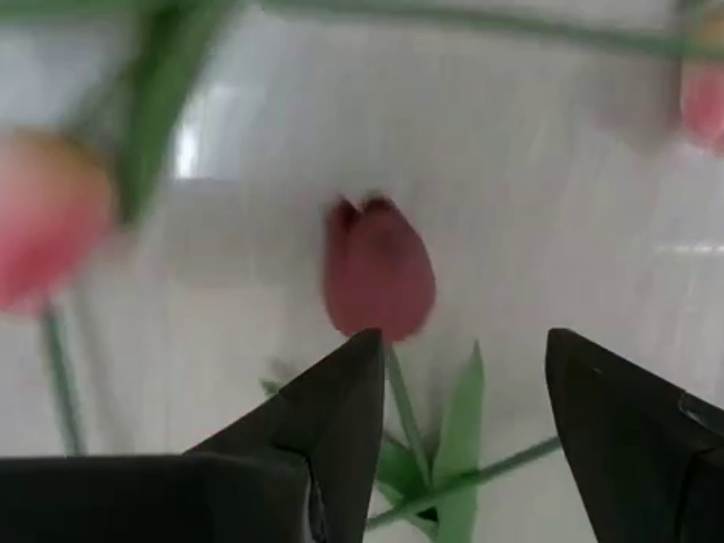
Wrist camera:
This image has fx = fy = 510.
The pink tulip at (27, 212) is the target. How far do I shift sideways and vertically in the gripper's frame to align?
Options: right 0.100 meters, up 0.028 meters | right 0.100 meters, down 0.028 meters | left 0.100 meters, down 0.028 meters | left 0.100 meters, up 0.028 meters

left 0.100 meters, up 0.028 meters

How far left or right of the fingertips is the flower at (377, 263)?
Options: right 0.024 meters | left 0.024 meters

left 0.024 meters

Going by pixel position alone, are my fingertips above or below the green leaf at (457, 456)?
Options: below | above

above

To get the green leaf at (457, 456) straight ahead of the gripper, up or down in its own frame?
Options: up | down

down

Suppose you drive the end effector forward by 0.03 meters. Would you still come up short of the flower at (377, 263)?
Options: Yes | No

Yes

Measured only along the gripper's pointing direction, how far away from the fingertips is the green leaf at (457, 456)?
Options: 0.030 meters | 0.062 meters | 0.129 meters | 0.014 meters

0.062 meters

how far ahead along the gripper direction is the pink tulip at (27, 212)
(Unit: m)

0.015 meters

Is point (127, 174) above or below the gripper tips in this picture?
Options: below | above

above

